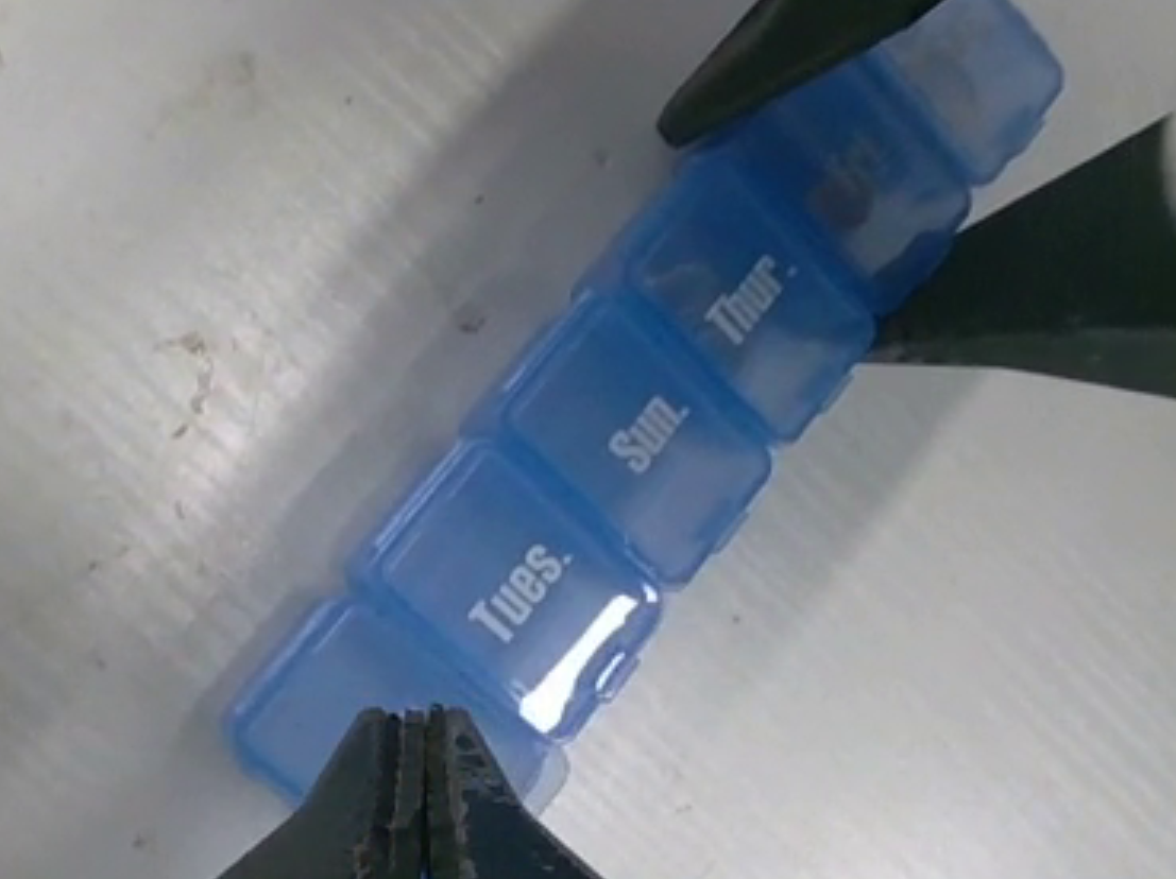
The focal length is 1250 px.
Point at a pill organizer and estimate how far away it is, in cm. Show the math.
Position in the image: (607, 466)
Edges: (556, 323), (760, 491)
Size in pixels = sqrt((760 - 556)**2 + (491 - 323)**2) = 264 px
Real size ~ 3.9 cm
Depth = focal length * real size / size in pixels = 1250 * 3.9 / 264 = 18.5 cm
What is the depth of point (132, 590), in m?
0.179
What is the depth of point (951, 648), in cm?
22.3
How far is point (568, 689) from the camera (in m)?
0.173
